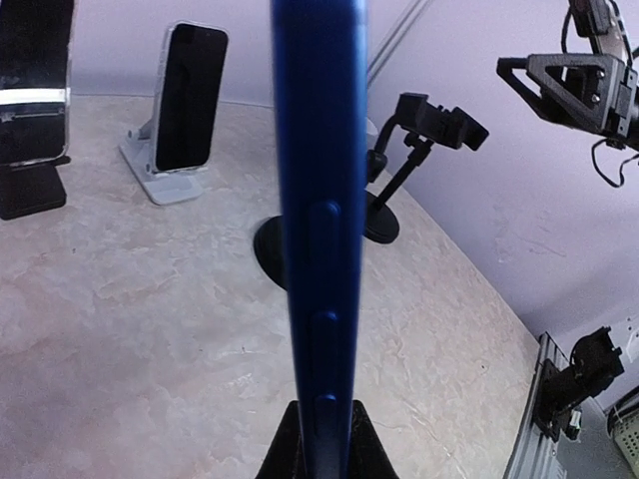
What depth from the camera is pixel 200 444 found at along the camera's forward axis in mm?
205

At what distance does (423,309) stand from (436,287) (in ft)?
0.247

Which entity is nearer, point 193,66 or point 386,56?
point 193,66

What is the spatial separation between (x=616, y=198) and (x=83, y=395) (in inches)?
33.71

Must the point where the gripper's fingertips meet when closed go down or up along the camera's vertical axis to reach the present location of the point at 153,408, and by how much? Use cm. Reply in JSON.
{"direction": "down", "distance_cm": 6.5}

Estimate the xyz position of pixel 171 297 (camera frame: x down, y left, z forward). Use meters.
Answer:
(0.048, 0.125, 0.275)

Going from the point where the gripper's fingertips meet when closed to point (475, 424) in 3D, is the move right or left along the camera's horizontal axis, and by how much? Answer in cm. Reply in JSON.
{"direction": "right", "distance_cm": 18.5}

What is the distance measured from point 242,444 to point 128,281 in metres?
0.157

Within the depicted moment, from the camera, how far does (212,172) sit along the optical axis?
42.4 cm

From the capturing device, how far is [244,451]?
8.56 inches

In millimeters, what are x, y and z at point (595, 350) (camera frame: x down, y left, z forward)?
(173, -430, 416)

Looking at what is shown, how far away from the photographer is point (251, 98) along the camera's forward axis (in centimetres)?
65.7

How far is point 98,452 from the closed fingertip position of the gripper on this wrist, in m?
0.176

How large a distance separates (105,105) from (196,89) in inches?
7.65

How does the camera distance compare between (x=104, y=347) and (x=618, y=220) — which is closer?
(x=104, y=347)

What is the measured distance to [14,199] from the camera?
22.7 cm

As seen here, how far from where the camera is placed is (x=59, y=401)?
0.550 feet

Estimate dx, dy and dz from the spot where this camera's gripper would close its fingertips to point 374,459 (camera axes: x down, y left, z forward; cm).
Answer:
(-0.5, -1.0, -3.1)

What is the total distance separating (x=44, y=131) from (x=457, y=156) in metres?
0.751

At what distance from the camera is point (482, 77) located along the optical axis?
662 mm

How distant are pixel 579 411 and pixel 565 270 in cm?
29.7

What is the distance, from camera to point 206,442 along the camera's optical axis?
0.683 ft

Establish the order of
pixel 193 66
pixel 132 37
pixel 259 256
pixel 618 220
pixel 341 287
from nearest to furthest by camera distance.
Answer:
1. pixel 341 287
2. pixel 193 66
3. pixel 259 256
4. pixel 132 37
5. pixel 618 220

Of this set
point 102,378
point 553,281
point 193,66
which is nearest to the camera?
point 102,378

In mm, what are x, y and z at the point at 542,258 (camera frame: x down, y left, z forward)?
(40, -478, 657)

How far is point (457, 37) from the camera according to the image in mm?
672
